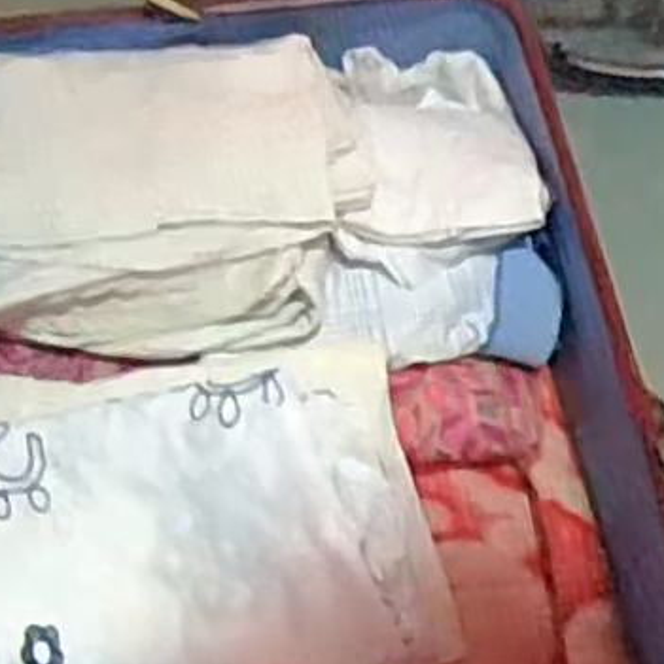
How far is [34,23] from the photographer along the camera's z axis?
803 millimetres

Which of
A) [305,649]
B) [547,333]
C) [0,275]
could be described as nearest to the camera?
[305,649]

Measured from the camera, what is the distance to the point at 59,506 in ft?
2.15

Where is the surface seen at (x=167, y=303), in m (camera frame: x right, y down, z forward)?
(-0.104, -0.018, 0.737)

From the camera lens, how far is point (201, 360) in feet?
2.42

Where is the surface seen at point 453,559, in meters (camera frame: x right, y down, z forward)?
(0.073, 0.138, 0.737)

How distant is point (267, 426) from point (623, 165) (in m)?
1.13

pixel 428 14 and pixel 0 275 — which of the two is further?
pixel 428 14

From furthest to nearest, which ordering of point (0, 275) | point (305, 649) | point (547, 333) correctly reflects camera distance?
point (547, 333) > point (0, 275) > point (305, 649)

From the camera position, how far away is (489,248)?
772 millimetres

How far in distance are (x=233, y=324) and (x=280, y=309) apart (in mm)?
32

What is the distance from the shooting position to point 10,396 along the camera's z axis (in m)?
0.70

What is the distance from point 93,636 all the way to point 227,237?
24.8cm

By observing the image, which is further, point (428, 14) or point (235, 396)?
point (428, 14)

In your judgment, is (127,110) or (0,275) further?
(127,110)

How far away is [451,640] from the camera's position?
0.68 meters

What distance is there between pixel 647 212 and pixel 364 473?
1.15m

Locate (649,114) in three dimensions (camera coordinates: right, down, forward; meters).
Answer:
(0.425, -0.294, 1.629)

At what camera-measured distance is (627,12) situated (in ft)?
5.34

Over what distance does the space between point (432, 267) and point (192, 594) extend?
265mm

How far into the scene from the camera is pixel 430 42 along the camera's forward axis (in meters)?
0.86

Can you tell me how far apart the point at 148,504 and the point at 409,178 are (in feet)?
0.87

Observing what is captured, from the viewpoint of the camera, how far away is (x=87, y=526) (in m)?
0.65
